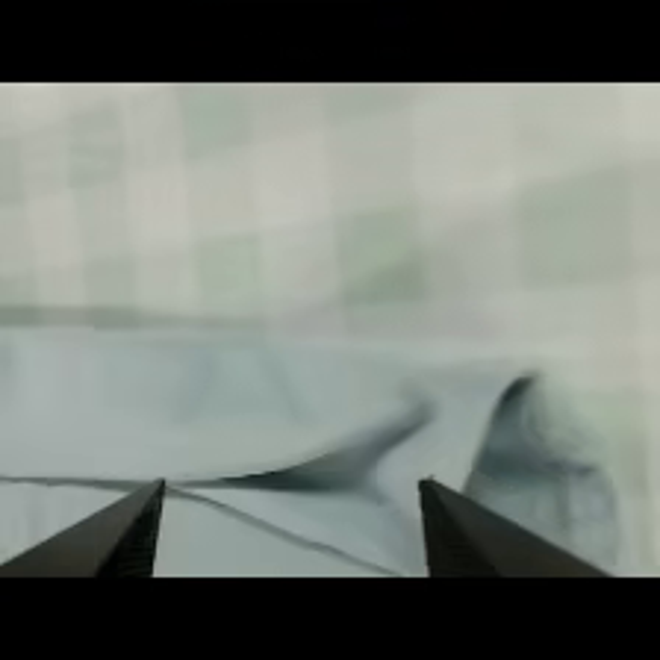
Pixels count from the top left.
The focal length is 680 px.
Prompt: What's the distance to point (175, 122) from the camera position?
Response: Approximately 343 mm.

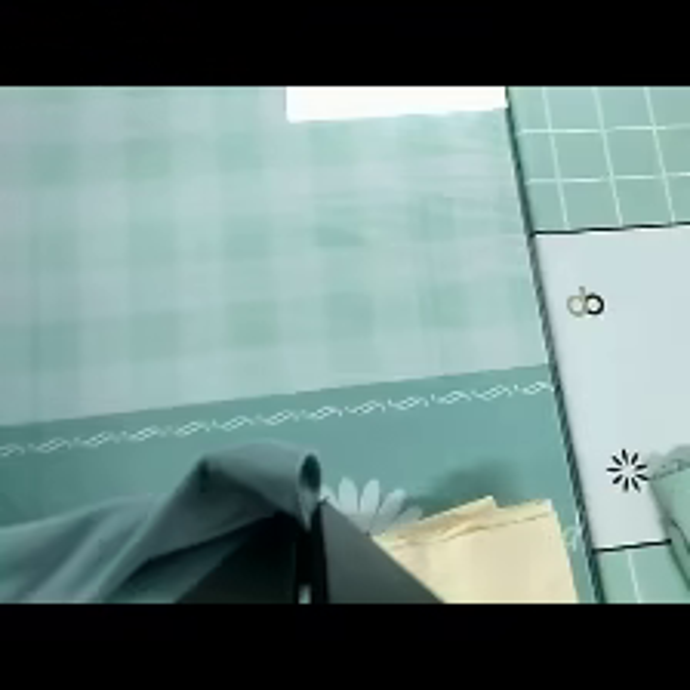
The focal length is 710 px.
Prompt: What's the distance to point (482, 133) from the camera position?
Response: Approximately 645 mm.

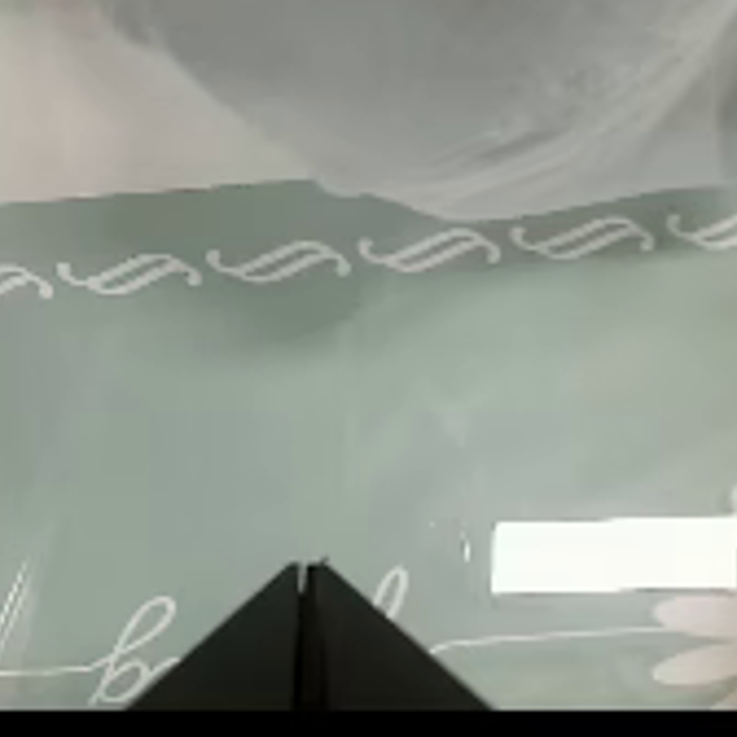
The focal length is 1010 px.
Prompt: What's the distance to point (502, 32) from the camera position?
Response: Approximately 241 mm.

